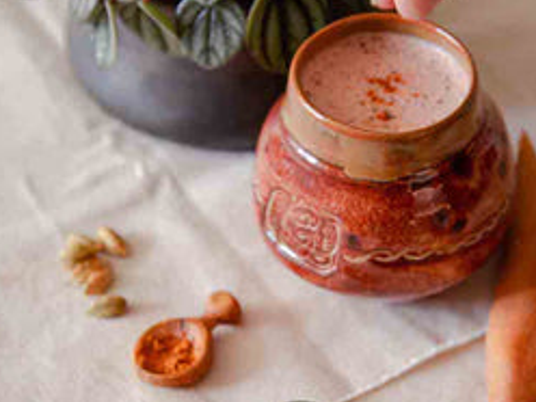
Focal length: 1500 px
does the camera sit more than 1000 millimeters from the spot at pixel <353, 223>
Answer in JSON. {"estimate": false}
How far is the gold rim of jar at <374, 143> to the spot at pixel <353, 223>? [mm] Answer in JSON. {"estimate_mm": 33}
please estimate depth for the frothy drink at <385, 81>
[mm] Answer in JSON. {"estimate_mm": 535}
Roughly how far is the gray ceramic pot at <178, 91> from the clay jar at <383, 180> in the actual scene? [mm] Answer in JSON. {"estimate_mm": 130}
